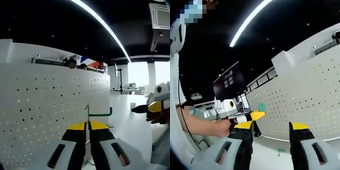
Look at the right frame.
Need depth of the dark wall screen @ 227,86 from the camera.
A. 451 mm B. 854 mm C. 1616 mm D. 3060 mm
B
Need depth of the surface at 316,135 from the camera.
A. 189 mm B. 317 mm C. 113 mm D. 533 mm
A
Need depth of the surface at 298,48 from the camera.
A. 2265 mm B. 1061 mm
A
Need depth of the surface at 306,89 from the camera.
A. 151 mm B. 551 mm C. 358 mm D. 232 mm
D
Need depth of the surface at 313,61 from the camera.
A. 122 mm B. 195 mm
B
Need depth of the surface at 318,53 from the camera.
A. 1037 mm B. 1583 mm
B
